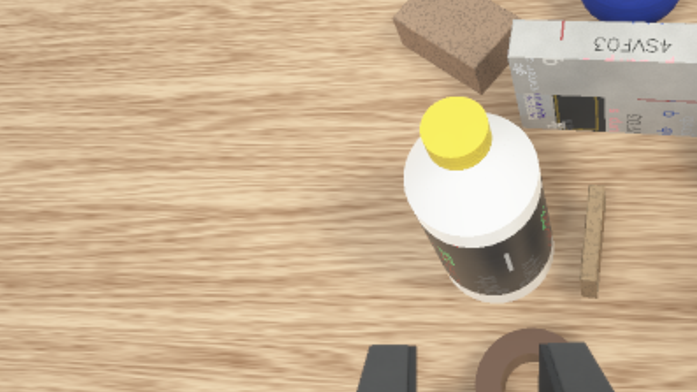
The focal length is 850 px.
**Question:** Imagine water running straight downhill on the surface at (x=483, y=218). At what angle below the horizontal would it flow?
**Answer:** 57°.

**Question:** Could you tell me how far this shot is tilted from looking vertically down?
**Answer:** 29°.

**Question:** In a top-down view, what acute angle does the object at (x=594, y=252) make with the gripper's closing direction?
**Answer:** 79°.

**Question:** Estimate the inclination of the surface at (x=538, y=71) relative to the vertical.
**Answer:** 0°.

